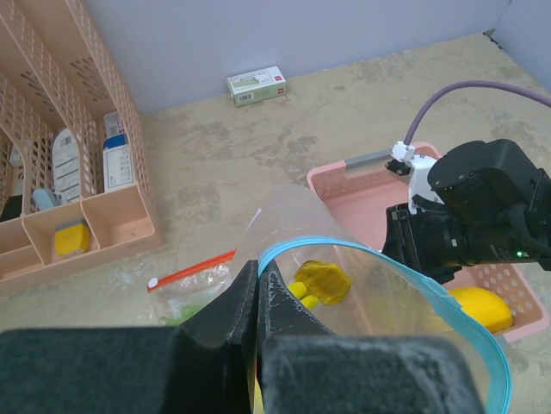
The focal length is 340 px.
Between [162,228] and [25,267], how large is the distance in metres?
0.20

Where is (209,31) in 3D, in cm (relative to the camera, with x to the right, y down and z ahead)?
(-12.8, -32.5, 60.6)

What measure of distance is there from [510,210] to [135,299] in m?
0.48

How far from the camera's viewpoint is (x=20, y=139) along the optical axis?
526mm

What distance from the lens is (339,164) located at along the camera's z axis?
19.68 inches

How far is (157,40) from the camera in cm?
59.0

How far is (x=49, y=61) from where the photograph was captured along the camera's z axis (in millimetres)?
527

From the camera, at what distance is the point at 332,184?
531mm

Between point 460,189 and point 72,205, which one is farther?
point 72,205

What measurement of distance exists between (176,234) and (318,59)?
0.48 metres

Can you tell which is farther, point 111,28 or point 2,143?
point 2,143

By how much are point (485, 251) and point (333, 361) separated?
13.06 inches

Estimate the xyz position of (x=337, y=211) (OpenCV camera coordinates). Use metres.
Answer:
(0.094, 0.003, 0.553)

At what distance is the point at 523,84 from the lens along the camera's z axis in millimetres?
703

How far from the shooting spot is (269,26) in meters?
0.63

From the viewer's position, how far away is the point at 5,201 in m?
0.54

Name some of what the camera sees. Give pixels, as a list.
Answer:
- clear zip-top bag (344, 244)

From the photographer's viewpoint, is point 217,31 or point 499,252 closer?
point 499,252
